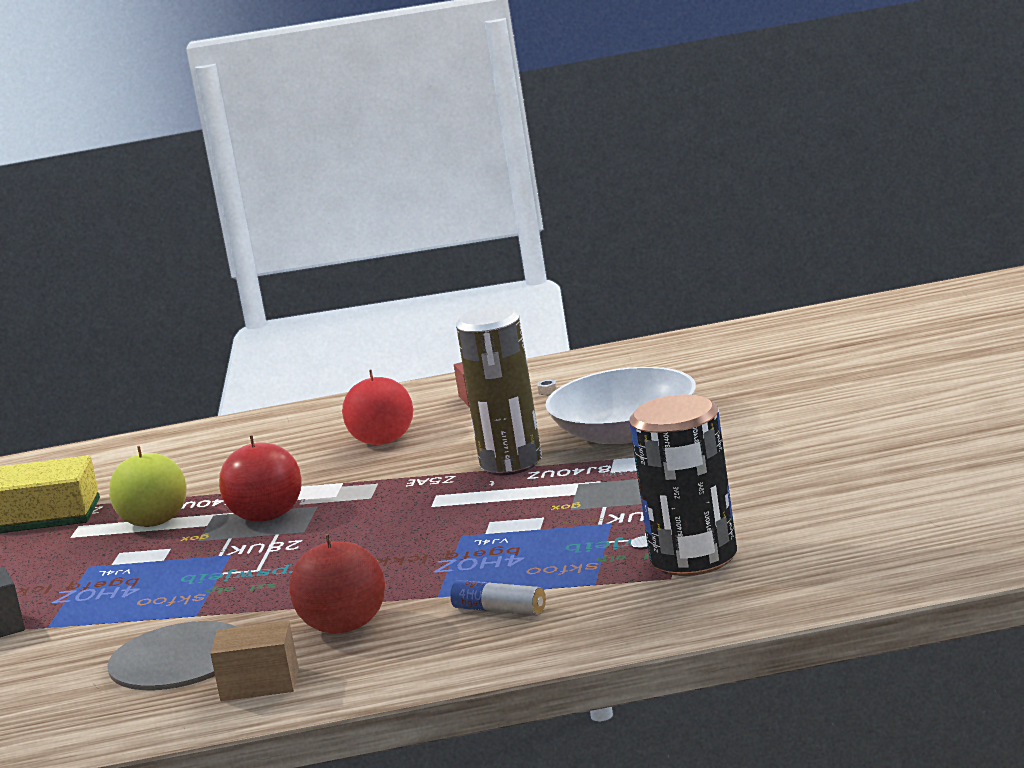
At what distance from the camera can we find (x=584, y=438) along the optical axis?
2257 millimetres

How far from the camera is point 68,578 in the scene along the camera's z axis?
7.143 ft

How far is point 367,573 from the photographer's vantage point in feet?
6.477

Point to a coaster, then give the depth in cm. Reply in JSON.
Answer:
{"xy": [166, 657], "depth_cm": 199.6}

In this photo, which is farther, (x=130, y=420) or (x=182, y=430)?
(x=130, y=420)

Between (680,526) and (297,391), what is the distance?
1412 mm

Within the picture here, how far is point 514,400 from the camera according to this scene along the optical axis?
221.8cm

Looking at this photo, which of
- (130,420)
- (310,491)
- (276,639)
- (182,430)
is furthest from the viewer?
(130,420)

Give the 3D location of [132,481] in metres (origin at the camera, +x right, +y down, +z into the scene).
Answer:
(-0.313, 0.081, 2.224)

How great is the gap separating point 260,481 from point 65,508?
0.646 ft

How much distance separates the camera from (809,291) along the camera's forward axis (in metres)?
4.814

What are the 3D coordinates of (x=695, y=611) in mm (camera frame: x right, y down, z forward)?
(132, 164, 1941)

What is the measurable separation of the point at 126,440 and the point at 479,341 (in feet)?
1.411

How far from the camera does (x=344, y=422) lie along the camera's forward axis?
234.6 cm

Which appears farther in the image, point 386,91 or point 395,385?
point 386,91

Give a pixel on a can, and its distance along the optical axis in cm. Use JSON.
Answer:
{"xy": [499, 390], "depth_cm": 221.2}

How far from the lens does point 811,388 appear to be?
2323 mm

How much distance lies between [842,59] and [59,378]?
2.236 meters

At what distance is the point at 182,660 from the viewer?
6.517 feet
